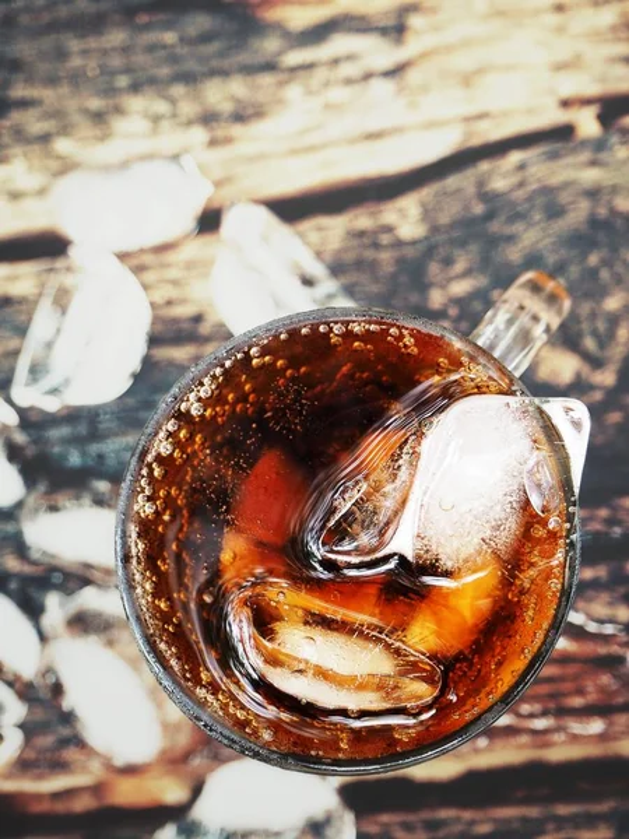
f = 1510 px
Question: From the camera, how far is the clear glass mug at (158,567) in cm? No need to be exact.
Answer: 29

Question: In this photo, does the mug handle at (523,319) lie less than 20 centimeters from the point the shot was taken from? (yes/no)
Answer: no

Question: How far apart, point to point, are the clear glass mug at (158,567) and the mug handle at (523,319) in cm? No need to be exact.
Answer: 9

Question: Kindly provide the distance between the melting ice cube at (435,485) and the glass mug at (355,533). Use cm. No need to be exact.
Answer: 2

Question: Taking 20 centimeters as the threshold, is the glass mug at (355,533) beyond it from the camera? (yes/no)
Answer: yes

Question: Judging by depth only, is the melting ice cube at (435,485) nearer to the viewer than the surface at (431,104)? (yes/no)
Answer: yes

